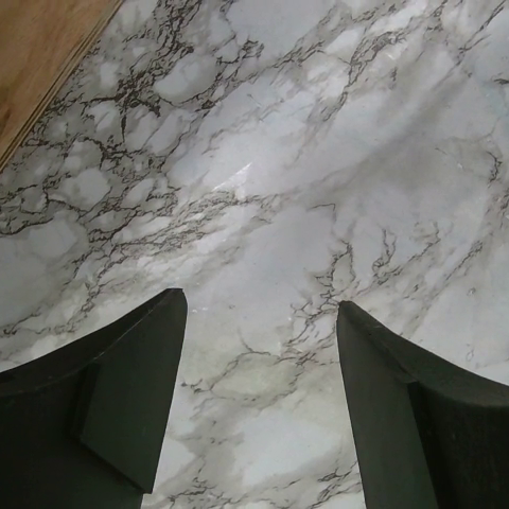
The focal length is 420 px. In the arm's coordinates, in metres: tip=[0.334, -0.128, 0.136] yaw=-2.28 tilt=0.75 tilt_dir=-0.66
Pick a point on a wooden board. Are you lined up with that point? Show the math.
Wooden board: pixel (9, 53)
Going straight down, the gripper lands at: (270, 264)
Error right in the image ≈ -0.151 m
Error up in the image ≈ 0.128 m
Image right, in the arm's axes = (cos(yaw), sin(yaw)) = (cos(-2.28), sin(-2.28)) = (-0.651, -0.759)
Image up, in the arm's axes = (-sin(yaw), cos(yaw)) = (0.759, -0.651)
Move = error right × image right + error up × image up = -0.151 × (-0.651, -0.759) + 0.128 × (0.759, -0.651) = (0.195, 0.031) m
Target = tip + move = (0.334, -0.128) + (0.195, 0.031) = (0.529, -0.097) m
Length of the move = √(0.195² + 0.031²) = 0.197 m
Lined up (within 0.02 m)? 0.197 ≥ 0.02, so no
